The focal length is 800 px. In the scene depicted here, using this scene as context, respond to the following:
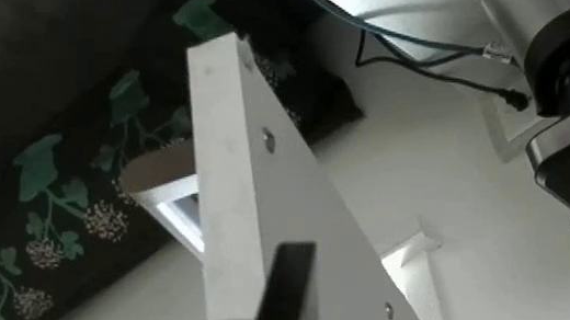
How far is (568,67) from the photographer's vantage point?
2.411 ft

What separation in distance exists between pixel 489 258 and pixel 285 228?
2.691 feet

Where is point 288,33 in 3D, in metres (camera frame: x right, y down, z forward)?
(0.009, -0.207, 1.335)

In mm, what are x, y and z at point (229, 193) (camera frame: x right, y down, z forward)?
(-17, 11, 254)

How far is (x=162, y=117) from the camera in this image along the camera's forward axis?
1.411m

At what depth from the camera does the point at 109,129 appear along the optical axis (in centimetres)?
149.0

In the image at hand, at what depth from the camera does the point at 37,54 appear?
1.476 metres

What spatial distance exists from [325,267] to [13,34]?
1.255m

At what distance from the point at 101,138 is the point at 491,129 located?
736 millimetres

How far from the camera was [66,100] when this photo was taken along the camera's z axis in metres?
1.566

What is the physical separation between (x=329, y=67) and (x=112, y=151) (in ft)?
1.352

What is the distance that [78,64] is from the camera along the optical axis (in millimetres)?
1503

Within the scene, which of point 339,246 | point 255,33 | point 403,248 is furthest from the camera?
point 255,33

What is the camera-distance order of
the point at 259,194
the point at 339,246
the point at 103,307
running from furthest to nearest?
the point at 103,307, the point at 339,246, the point at 259,194

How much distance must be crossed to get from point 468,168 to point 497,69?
0.165 m

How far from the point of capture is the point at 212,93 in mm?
280

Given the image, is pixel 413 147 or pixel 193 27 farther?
pixel 193 27

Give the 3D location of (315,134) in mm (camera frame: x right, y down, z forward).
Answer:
(52, -43, 1348)

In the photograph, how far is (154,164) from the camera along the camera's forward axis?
0.990 feet

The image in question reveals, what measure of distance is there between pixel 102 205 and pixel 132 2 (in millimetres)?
362

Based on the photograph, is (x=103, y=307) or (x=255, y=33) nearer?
(x=255, y=33)

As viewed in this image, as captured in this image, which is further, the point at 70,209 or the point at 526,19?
the point at 70,209

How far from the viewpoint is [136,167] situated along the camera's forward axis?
1.004 ft
